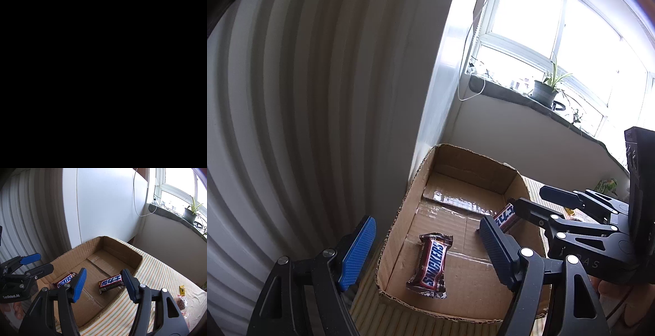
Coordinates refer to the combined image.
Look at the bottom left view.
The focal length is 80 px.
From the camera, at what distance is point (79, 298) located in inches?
6.48

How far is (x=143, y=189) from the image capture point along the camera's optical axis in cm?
39.2

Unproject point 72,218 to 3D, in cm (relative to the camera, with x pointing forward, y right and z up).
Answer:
(17.7, -7.9, 7.6)

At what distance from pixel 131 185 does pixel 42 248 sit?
0.503 m

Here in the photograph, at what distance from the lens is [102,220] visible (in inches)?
10.95

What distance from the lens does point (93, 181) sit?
16.1 centimetres

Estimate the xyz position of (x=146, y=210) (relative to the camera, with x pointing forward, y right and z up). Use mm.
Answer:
(543, 360, 334)

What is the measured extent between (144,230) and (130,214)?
320 mm

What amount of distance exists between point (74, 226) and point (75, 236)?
30 millimetres

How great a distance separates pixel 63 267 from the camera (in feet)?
0.685

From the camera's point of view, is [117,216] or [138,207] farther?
[138,207]

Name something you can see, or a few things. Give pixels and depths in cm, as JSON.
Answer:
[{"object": "striped cloth", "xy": [155, 271], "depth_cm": 23.9}, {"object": "shallow brown cardboard box", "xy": [80, 250], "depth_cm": 23.8}]

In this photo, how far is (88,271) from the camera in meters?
0.232

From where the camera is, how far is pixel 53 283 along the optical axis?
0.170 metres

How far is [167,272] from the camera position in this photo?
228 millimetres

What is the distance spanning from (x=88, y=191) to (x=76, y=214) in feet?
0.247

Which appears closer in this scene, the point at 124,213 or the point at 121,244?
the point at 121,244

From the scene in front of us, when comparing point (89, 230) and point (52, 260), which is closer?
point (89, 230)
